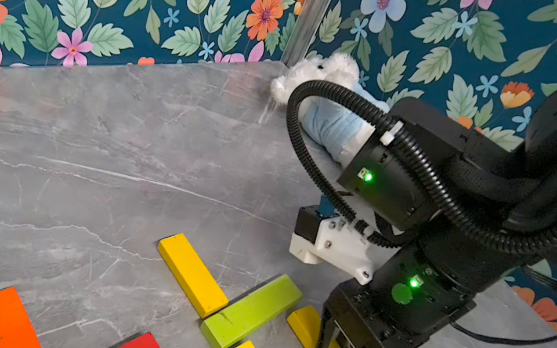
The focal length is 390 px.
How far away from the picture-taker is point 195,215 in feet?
1.500

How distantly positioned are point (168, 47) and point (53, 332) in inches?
20.62

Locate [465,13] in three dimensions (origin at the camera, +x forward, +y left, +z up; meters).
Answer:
(0.700, -0.273, 0.220)

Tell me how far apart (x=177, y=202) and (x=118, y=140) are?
12.1 centimetres

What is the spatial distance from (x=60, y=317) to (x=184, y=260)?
0.424 ft

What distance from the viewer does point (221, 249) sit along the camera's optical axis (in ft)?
1.434

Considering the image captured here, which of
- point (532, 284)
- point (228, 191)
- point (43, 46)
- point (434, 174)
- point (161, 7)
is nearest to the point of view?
point (434, 174)

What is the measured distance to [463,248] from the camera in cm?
26.8

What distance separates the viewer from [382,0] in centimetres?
78.3

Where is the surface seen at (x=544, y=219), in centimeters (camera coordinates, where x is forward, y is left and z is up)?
(22.7, -13.3, -2.4)

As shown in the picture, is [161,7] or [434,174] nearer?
[434,174]

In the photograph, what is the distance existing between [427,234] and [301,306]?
0.623 ft

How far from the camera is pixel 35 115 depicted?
1.524ft

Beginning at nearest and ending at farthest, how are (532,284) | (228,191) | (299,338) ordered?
1. (299,338)
2. (228,191)
3. (532,284)

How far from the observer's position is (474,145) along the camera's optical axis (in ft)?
0.900

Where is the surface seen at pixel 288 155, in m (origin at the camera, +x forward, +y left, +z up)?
(0.639, -0.009, 0.024)

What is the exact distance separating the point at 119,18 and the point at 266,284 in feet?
1.491

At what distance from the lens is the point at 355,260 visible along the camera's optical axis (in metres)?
0.339

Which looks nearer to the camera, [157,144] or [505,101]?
[157,144]

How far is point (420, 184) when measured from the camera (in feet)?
0.881

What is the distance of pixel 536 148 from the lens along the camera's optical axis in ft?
0.753

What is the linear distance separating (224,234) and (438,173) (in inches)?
10.20

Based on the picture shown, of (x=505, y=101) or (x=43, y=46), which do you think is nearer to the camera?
(x=43, y=46)
